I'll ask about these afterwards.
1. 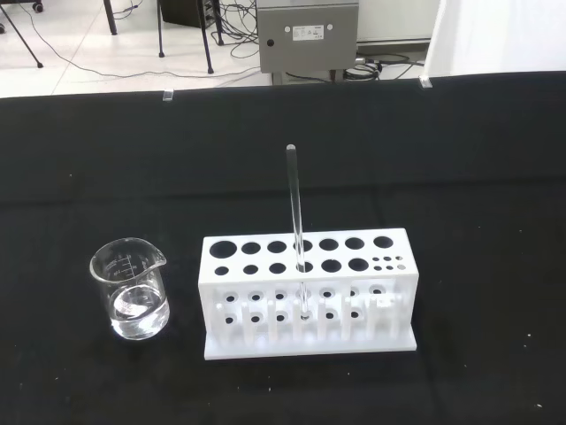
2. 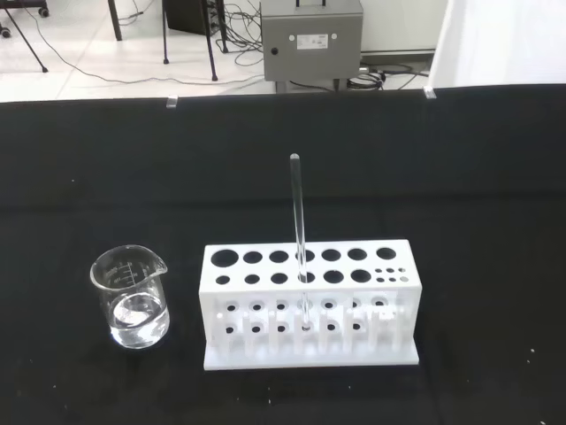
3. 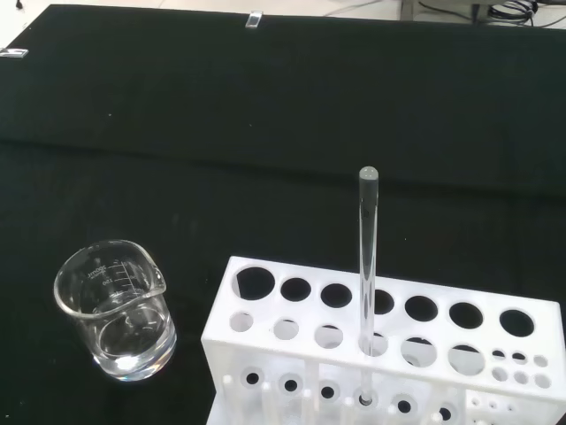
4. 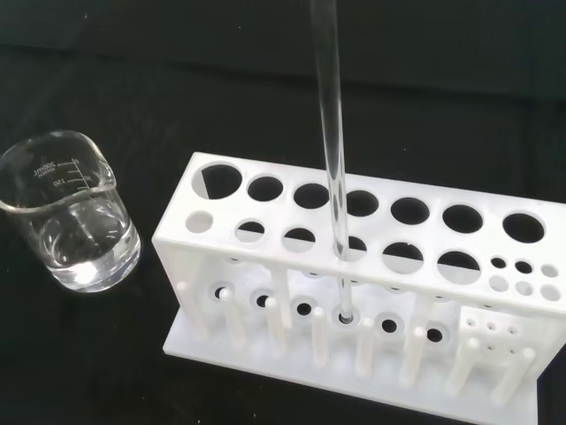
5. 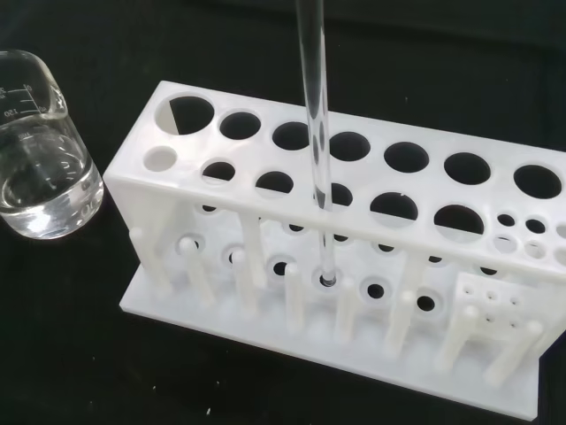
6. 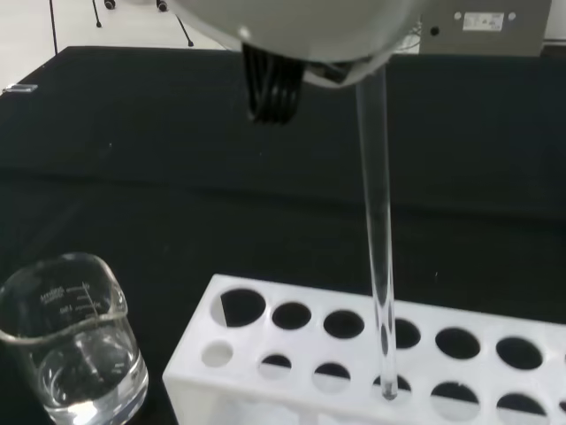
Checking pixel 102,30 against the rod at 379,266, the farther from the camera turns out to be pixel 102,30.
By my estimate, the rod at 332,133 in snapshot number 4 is 20.9 cm from the camera.
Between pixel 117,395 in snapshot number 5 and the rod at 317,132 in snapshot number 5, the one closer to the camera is the rod at 317,132 in snapshot number 5.
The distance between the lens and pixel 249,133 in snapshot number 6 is 61.8 cm.
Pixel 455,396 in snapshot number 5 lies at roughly 27.7 cm from the camera.
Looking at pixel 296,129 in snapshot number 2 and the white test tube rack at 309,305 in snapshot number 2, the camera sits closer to the white test tube rack at 309,305 in snapshot number 2.
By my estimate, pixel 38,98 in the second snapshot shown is 268.8 cm from the camera.
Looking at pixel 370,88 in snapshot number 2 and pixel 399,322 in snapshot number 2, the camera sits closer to pixel 399,322 in snapshot number 2.
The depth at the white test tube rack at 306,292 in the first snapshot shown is 57.6 cm.
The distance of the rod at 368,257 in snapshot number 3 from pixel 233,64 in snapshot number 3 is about 54.3 cm.
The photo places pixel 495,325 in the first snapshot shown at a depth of 61.2 cm.
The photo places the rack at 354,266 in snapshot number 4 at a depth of 28.4 cm.
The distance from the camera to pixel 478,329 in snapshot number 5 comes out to 28.2 cm.
